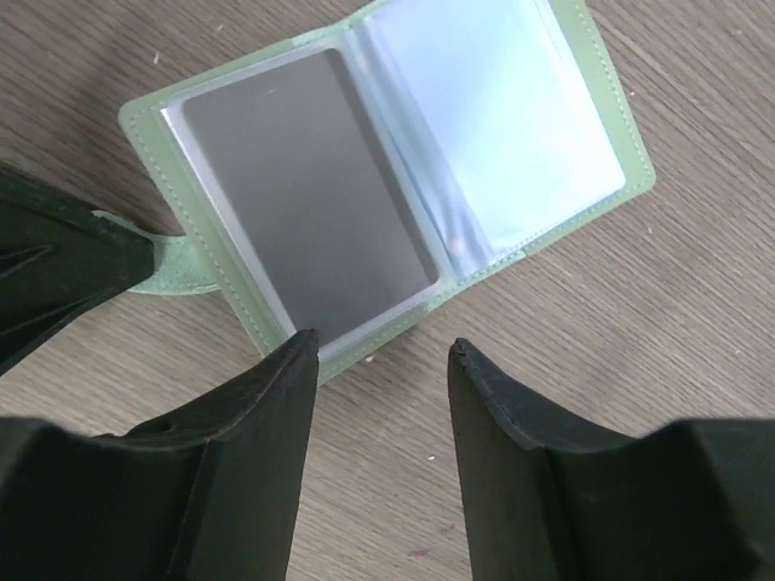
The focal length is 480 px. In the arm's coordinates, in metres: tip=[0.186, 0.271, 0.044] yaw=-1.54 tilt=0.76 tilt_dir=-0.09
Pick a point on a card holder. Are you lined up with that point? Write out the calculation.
Card holder: pixel (356, 170)
Where the gripper would land if lowered straight down: (374, 330)
Error right in the image ≈ -0.006 m
Error up in the image ≈ 0.057 m
Image right, in the arm's axes = (cos(yaw), sin(yaw)) = (cos(-1.54), sin(-1.54)) = (0.031, -1.000)
Image up, in the arm's axes = (-sin(yaw), cos(yaw)) = (1.000, 0.031)
Move = error right × image right + error up × image up = -0.006 × (0.031, -1.000) + 0.057 × (1.000, 0.031) = (0.057, 0.008) m
New position = tip + move = (0.186, 0.271) + (0.057, 0.008) = (0.243, 0.279) m
Distance to move = √(0.057² + 0.008²) = 0.058 m
Lined up (within 0.02 m)? 0.058 ≥ 0.02, so no
